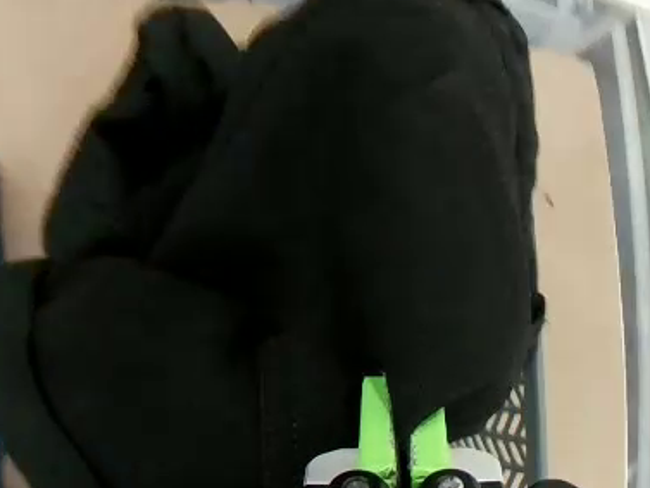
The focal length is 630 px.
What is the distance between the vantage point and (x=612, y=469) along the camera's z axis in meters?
0.473

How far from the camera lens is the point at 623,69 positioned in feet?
5.605

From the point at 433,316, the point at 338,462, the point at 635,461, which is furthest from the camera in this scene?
the point at 635,461

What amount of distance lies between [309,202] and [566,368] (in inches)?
15.10

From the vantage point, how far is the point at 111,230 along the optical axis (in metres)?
0.251

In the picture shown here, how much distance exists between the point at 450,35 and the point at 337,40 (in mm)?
32

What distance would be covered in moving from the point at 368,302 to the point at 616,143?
1763 millimetres

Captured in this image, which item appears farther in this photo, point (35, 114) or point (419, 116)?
point (35, 114)

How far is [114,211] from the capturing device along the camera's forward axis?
25.7 centimetres

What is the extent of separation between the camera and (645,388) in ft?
5.203

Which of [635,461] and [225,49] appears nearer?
[225,49]

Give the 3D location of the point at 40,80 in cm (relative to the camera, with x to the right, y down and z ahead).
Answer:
(-19.9, -11.0, 39.2)

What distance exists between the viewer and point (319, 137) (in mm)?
165

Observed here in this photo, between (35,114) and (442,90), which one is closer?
(442,90)

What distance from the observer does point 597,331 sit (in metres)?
0.487

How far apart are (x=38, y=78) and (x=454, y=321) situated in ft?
1.198

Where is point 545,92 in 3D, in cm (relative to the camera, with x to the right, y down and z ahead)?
(19.2, -13.3, 51.1)

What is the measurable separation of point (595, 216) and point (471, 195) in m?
0.412

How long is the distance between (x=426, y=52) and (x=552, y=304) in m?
0.374

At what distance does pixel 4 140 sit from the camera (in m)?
0.379

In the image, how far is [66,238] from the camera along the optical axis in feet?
0.853

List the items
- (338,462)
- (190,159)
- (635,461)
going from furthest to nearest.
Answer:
(635,461)
(190,159)
(338,462)

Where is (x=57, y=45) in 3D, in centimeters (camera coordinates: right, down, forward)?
(-19.2, -13.7, 39.9)
